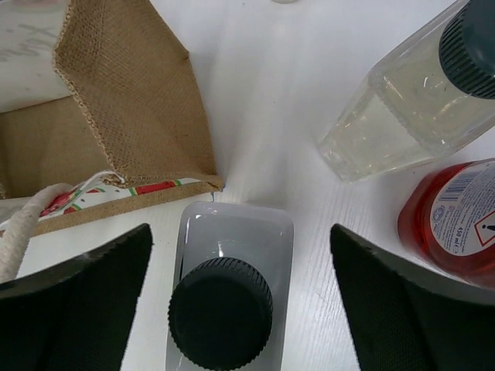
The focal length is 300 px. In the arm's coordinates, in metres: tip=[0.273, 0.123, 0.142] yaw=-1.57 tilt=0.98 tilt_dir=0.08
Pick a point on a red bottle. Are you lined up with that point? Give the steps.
Red bottle: pixel (452, 220)
Spot straight below the gripper: (239, 229)
Error right in the picture ~ 0.130 m
Error up in the picture ~ 0.005 m
Picture right, in the arm's axes = (cos(yaw), sin(yaw)) = (cos(-1.57), sin(-1.57)) = (0.001, -1.000)
Picture up, in the arm's axes = (-sin(yaw), cos(yaw)) = (1.000, 0.001)
Move = error right * picture right + error up * picture up = 0.130 * (0.001, -1.000) + 0.005 * (1.000, 0.001) = (0.005, -0.130) m
New position = tip + move = (0.273, 0.123) + (0.005, -0.130) = (0.278, -0.007) m
Length of the move = sqrt(0.005**2 + (-0.130)**2) = 0.130 m
Lined up (within 0.02 m)? 0.130 >= 0.02, so no
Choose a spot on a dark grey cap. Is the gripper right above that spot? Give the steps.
Dark grey cap: pixel (224, 309)
Spot straight below the gripper: (239, 229)
Error right in the picture ~ 0.002 m
Error up in the picture ~ -0.023 m
Picture right, in the arm's axes = (cos(yaw), sin(yaw)) = (cos(-1.57), sin(-1.57)) = (0.001, -1.000)
Picture up, in the arm's axes = (-sin(yaw), cos(yaw)) = (1.000, 0.001)
Move = error right * picture right + error up * picture up = 0.002 * (0.001, -1.000) + (-0.023) * (1.000, 0.001) = (-0.023, -0.002) m
New position = tip + move = (0.273, 0.123) + (-0.023, -0.002) = (0.250, 0.121) m
Length of the move = sqrt((-0.023)**2 + (-0.002)**2) = 0.023 m
Lined up (within 0.02 m)? 0.023 >= 0.02, so no
